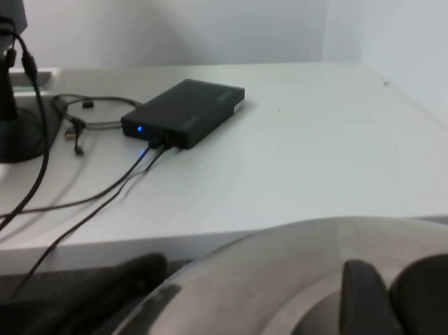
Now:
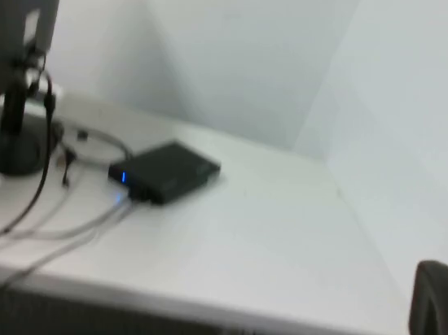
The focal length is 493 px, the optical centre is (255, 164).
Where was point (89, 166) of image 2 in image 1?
[102, 131]
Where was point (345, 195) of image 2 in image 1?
[394, 83]
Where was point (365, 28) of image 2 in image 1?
out of view
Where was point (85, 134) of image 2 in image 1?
[91, 103]
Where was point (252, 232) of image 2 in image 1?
[298, 146]
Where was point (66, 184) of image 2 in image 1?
[80, 154]
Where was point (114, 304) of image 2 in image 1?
[163, 259]
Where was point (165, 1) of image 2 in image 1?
out of view
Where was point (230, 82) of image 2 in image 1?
[230, 8]
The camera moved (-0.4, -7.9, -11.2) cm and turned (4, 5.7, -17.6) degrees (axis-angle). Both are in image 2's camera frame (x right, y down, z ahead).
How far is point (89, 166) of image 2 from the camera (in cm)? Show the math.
Match in image 1: (102, 131)
Lens distortion: small
Without the rotation = (102, 131) rotated by (-4, -5.7, 17.6) degrees = (61, 111)
Parallax in y = 111 - 166 = -55 px
Pixels from centre = 111 - 164 = -53 px
Depth = (focal length * move down - pixels from centre * move ahead) / parallax = (493 * (-7.9) - (-53) * (-11.2)) / (-55) = (-3894.7 - 593.6) / (-55) = -4488.3 / (-55) = 81.6 cm
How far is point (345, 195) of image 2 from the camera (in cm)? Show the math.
Match in image 1: (394, 83)
Lens distortion: small
Without the rotation = (394, 83) rotated by (-4, -5.7, 17.6) degrees = (354, 156)
Parallax in y = 156 - 195 = -39 px
Pixels from centre = 156 - 164 = -8 px
Depth = (focal length * move down - pixels from centre * move ahead) / parallax = (493 * (-7.9) - (-8) * (-11.2)) / (-39) = (-3894.7 - 89.6) / (-39) = -3984.3 / (-39) = 102.2 cm
